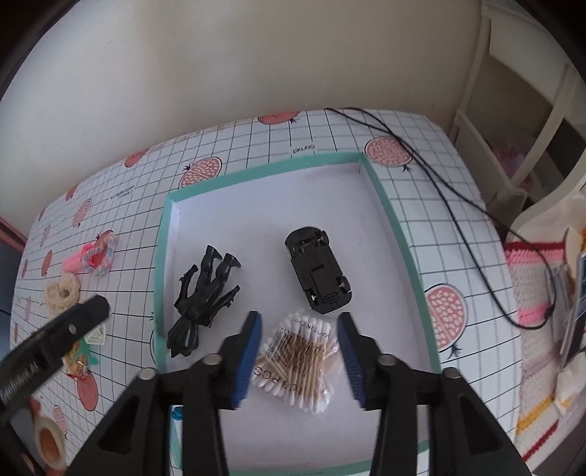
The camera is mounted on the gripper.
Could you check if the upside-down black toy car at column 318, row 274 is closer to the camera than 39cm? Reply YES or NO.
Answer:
YES
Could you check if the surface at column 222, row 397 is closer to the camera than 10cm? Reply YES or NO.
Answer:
YES
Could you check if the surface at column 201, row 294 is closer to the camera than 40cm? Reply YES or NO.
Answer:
YES
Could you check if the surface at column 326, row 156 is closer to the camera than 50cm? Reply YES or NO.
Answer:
YES
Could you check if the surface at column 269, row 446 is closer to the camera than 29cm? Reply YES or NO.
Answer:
YES
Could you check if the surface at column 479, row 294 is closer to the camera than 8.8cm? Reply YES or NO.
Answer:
NO
